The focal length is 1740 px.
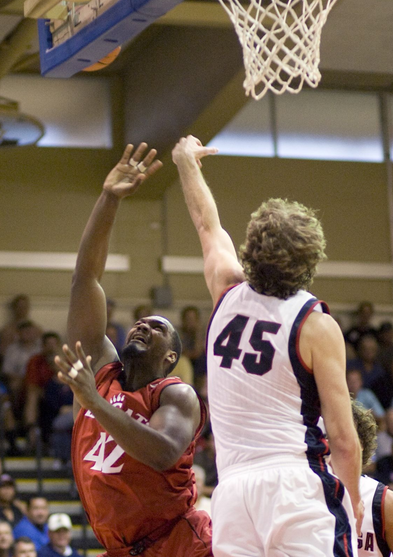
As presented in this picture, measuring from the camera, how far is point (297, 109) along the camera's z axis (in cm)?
2904

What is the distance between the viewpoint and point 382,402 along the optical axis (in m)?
25.9

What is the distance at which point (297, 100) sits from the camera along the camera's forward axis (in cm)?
2910

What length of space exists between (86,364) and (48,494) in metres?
16.7

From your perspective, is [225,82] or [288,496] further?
[225,82]

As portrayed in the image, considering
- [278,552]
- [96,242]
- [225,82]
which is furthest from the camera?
[225,82]

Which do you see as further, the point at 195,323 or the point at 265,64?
the point at 195,323

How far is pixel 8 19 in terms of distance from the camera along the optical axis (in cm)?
2338

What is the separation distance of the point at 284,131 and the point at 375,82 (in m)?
1.72

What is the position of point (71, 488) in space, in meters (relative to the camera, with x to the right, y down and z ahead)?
(-1.61, 2.71, 22.48)

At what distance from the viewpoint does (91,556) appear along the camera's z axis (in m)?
21.2

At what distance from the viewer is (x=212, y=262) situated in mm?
6946

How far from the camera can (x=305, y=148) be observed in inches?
1153

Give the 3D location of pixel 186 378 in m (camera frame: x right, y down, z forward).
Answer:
(-0.13, 1.33, 23.00)

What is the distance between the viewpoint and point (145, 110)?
83.1 feet

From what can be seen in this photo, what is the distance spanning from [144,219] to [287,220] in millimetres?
21457

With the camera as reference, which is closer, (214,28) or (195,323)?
(214,28)

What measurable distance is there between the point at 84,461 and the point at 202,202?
47.3 inches

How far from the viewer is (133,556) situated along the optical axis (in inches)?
283

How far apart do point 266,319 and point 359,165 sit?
23.8 m

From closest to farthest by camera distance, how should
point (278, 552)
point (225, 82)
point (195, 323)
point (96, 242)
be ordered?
point (278, 552) < point (96, 242) < point (225, 82) < point (195, 323)

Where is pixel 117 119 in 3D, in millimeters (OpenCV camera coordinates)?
(-1243, -2516, 27557)

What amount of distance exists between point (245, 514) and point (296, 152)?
23534 millimetres
